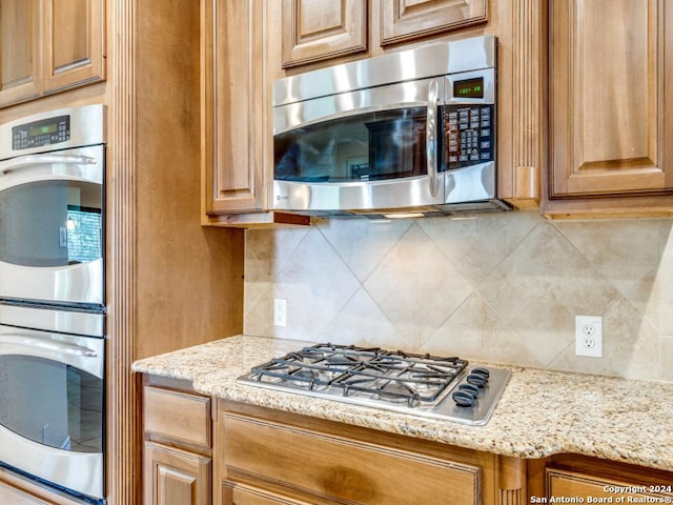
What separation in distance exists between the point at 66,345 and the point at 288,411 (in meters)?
0.91

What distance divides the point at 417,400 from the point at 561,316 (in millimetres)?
632

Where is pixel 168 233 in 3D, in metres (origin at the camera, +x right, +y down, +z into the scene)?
(-0.61, -0.07, 1.63)

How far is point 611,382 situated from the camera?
1323 millimetres

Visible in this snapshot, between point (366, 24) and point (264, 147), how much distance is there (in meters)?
0.51

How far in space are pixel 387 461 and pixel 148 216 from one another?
110cm

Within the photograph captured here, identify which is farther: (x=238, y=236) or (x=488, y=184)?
(x=238, y=236)

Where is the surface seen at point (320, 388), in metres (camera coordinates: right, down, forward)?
(-0.04, 0.37, 1.22)

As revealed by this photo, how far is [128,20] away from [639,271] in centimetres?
180

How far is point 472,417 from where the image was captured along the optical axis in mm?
1023

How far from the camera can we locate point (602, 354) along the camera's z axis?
1382mm

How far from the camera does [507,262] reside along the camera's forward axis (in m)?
1.51

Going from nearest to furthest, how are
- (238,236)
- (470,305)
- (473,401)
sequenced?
(473,401) → (470,305) → (238,236)

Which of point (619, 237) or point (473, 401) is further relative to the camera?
point (619, 237)

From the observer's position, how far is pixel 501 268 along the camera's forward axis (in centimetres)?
152

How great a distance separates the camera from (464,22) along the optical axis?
1.24 metres

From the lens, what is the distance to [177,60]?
5.40 feet

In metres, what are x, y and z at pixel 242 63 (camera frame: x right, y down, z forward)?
(-0.34, -0.68, 1.61)

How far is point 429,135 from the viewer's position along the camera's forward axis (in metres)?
1.24

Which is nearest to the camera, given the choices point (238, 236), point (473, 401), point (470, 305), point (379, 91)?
point (473, 401)

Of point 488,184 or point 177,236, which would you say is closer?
point 488,184

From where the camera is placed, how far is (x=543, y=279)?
57.3 inches

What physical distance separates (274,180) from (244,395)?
707 millimetres
